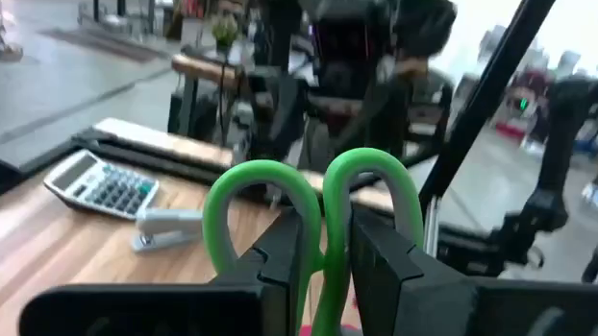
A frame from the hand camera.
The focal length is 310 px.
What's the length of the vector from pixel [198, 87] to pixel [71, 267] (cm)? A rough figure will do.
About 149 cm, straight-line.

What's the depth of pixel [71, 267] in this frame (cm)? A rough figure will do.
About 41 cm from the camera.

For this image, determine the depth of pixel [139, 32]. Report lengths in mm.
Approximately 5144 mm.

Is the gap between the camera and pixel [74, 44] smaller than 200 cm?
No

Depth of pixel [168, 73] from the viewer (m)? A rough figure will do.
About 4.16 m.

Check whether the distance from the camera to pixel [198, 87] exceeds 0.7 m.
Yes

